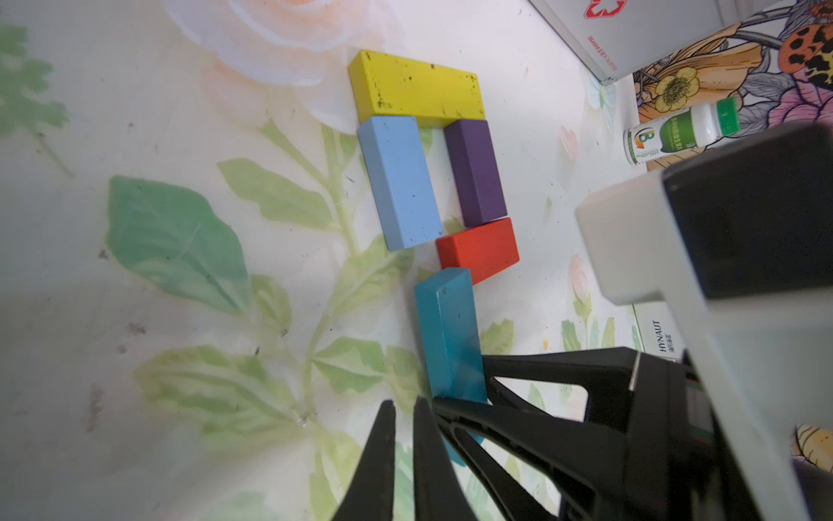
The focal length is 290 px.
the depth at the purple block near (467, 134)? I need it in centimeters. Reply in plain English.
Its depth is about 18.0 cm.
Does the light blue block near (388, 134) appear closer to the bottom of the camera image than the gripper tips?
No.
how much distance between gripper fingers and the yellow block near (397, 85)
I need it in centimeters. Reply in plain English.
I'd put it at 14.1 cm.
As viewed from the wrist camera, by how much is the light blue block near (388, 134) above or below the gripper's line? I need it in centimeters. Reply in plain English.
A correction of 7.2 cm up.
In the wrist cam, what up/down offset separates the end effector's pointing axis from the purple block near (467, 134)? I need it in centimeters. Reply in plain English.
Offset is 6.7 cm up.
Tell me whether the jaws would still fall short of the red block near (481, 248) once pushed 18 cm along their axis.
No.
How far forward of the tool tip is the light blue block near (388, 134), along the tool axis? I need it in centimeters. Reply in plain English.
I'd say 8.9 cm.
